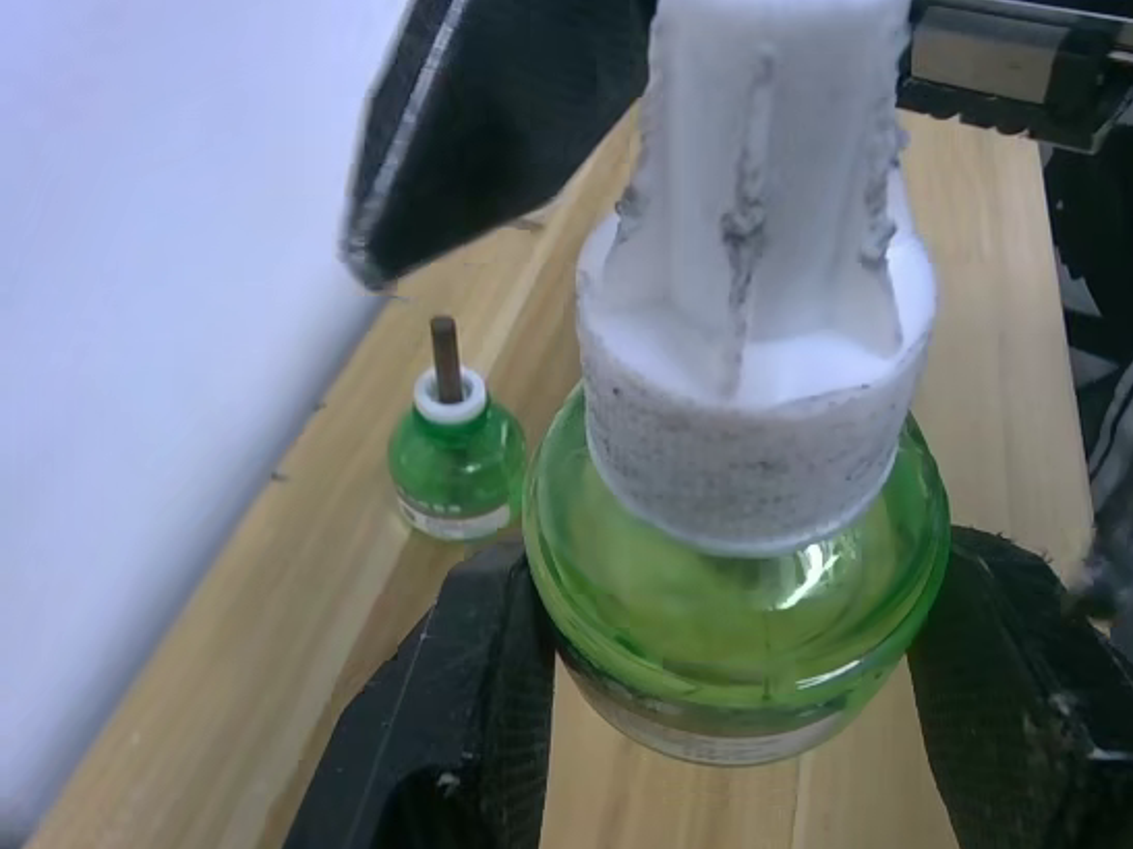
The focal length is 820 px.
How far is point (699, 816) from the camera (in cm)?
22.6
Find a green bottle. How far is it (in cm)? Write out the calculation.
Position in the image: (458, 444)
Edge pixels: (396, 428), (520, 428)
Size in pixels = 520 - 396 = 124 px
Real size ≈ 3.8 cm
Distance = focal length × real size / size in pixels = 820 × 3.8 / 124 = 25.1 cm
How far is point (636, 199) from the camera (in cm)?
5.3
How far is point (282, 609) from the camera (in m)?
0.251
